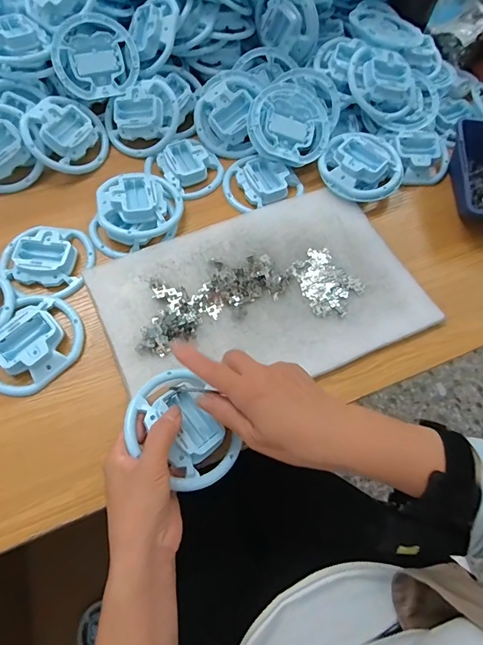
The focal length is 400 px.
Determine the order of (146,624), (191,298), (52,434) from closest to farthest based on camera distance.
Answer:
(146,624), (52,434), (191,298)

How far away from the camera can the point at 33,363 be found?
385 mm

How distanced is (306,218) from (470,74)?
385 millimetres

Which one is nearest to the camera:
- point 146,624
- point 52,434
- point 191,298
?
point 146,624

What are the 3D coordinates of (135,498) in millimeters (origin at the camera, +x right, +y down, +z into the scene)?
(-77, 127, 302)

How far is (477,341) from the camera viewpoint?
440 millimetres

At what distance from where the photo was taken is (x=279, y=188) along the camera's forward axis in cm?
49.0

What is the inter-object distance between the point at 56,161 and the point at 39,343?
0.800ft

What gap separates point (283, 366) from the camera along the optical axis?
33.9cm

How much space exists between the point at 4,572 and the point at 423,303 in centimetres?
91.3

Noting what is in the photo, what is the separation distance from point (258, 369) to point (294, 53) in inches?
17.92

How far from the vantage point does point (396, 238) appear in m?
0.508

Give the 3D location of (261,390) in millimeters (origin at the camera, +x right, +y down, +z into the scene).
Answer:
(16, 52, 318)

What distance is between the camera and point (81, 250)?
18.05 inches

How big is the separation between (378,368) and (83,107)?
1.590 ft

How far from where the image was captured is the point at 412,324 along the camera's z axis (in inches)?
17.14

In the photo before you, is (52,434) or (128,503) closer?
(128,503)

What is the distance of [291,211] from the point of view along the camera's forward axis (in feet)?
1.610

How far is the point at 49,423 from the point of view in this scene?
1.245 ft

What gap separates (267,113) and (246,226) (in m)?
0.150

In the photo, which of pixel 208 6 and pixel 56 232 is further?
pixel 208 6

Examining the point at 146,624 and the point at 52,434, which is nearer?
the point at 146,624

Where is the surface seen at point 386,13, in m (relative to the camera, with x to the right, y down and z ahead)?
(0.211, -0.450, 0.550)
